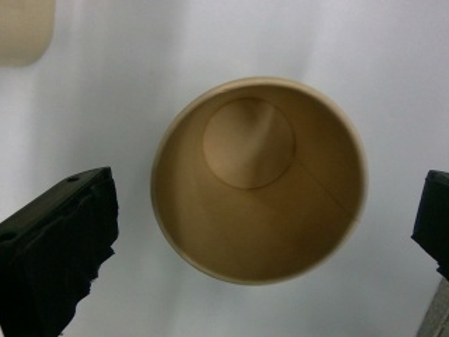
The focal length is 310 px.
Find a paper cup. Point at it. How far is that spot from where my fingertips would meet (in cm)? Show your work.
Where the fingertips would meet: pixel (263, 188), depth ≈ 11.4 cm
Paper cup: pixel (258, 180), depth ≈ 18.3 cm
Ahead = object depth - fingertip depth = 18.3 - 11.4 = 6.9 cm
Right of the fingertips ≈ 0.3 cm
Down from the fingertips ≈ -0.1 cm
Total distance = √(ahead² + right² + down²) = √(6.9² + 0.3² + (-0.1)²) = 6.9 cm
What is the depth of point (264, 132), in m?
0.175
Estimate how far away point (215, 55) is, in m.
0.164
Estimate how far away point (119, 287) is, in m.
0.206
